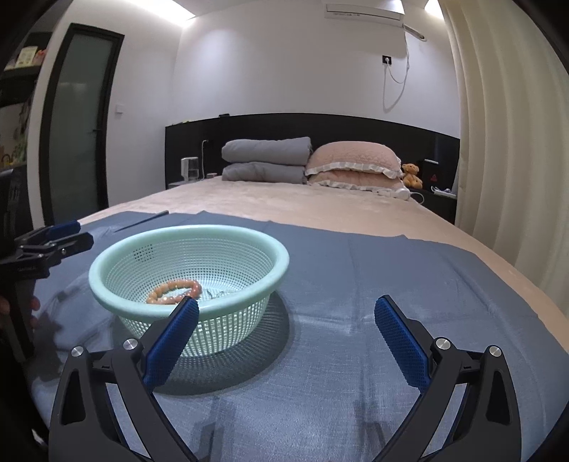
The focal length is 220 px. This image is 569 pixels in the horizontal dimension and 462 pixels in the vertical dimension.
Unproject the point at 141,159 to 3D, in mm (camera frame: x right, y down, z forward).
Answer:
(-1382, -759, 1714)

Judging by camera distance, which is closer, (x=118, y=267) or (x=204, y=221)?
(x=118, y=267)

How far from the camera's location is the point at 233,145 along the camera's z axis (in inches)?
55.95

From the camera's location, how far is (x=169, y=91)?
69.22 inches

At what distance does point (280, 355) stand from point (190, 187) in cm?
118.8

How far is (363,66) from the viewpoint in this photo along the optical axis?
4.487 feet

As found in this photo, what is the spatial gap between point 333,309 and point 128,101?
7.394 ft

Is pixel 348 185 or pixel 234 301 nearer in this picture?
pixel 234 301

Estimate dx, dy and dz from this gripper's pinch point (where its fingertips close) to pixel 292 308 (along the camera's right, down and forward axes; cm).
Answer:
(0.9, 4.6, 11.5)

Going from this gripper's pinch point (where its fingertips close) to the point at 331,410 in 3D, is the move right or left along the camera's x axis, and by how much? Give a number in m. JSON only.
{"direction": "right", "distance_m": 0.034}

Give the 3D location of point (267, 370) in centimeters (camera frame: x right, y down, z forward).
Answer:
(-1.3, 11.3, 16.1)

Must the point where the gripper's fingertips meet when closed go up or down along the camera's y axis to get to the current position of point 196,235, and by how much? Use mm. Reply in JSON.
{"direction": "up", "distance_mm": 39}

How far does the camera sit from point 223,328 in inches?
5.83

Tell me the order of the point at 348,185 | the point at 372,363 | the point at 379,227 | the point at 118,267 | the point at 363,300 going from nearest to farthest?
the point at 372,363
the point at 118,267
the point at 363,300
the point at 379,227
the point at 348,185

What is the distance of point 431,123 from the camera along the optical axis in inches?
54.05

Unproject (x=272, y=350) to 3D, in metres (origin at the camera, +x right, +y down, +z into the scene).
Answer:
(-0.010, 0.105, 0.183)

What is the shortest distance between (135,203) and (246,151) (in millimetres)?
857

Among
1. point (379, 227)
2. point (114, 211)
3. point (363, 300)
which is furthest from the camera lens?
point (114, 211)

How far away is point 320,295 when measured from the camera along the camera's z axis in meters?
0.270

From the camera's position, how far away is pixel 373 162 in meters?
1.238

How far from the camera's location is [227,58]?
1581 millimetres

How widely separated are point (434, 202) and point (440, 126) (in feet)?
2.530

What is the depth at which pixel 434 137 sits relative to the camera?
136.7 centimetres

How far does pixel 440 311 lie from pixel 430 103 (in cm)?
198.8

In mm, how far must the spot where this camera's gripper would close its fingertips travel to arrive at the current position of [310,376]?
86

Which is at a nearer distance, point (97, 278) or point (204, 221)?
point (97, 278)

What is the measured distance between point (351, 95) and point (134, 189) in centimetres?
213.4
